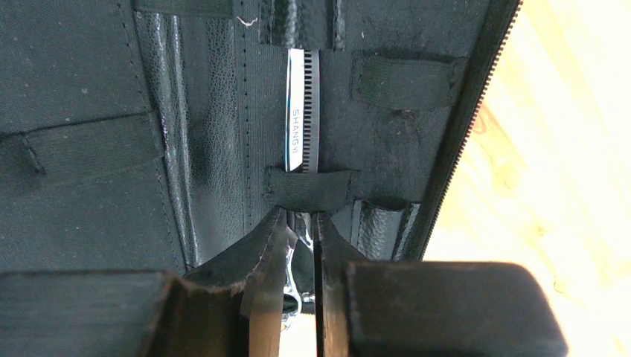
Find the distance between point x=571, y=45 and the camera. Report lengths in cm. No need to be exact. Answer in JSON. {"answer_cm": 13}
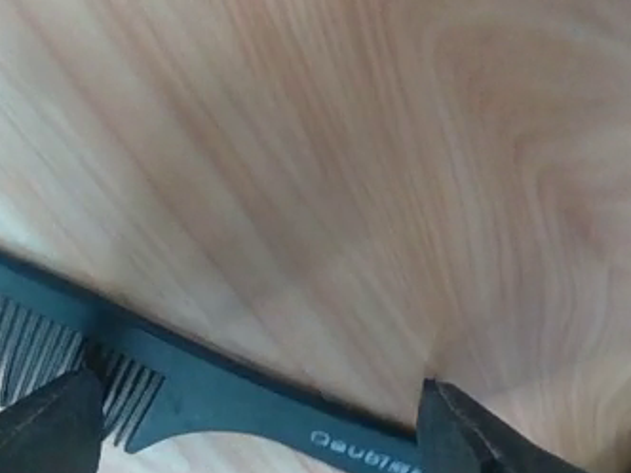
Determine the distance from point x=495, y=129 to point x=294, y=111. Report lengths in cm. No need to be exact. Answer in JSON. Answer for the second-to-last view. {"answer_cm": 9}
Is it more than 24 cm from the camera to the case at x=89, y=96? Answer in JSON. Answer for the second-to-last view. {"answer": false}
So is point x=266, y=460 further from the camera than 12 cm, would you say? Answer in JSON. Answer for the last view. {"answer": true}
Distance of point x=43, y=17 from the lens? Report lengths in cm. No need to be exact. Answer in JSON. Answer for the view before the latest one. {"answer_cm": 9}
